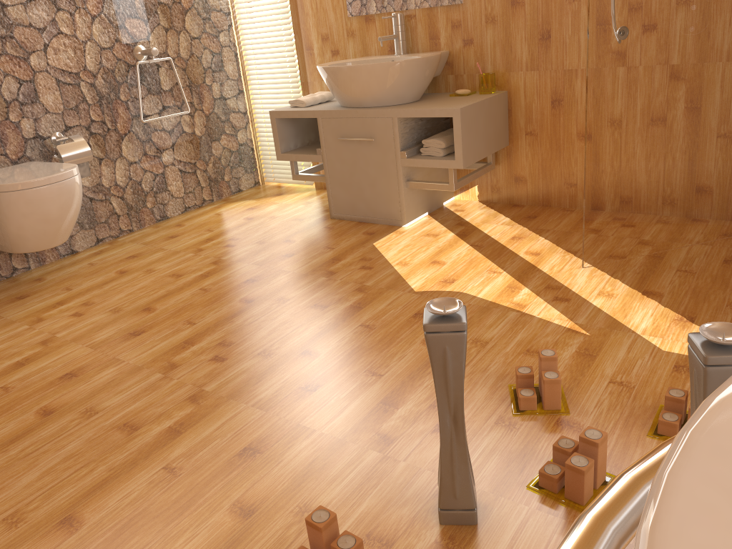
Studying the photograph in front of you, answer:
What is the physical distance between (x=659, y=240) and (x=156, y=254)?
228 cm

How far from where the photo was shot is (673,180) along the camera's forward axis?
2.33 metres

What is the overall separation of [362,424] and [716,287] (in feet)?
4.41

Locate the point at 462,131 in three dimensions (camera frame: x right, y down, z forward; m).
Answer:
(0.42, -0.62, 2.77)

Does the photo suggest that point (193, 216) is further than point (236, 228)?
Yes

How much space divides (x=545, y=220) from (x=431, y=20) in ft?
3.81

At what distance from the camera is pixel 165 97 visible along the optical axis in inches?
141

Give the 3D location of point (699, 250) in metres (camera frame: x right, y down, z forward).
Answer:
(1.29, -0.09, 2.46)

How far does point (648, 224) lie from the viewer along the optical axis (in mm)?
2368

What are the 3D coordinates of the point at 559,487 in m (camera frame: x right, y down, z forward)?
(0.41, 0.45, 1.34)

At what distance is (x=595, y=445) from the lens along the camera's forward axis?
1300 millimetres

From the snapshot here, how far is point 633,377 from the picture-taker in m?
1.71

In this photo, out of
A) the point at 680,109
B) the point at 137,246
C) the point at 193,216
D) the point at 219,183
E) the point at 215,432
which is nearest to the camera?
the point at 215,432

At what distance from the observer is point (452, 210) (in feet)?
10.8

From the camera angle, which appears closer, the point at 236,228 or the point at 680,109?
the point at 680,109

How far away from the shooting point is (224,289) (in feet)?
8.57

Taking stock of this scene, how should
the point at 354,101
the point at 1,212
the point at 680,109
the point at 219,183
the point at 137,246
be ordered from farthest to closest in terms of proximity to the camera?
1. the point at 219,183
2. the point at 137,246
3. the point at 354,101
4. the point at 1,212
5. the point at 680,109

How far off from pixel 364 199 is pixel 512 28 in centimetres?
106

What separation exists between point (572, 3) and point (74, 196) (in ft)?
7.61

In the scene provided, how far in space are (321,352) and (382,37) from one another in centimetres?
181

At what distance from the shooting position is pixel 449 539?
1258 mm

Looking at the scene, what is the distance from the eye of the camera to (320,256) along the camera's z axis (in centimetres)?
286

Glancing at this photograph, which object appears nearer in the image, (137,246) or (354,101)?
(354,101)
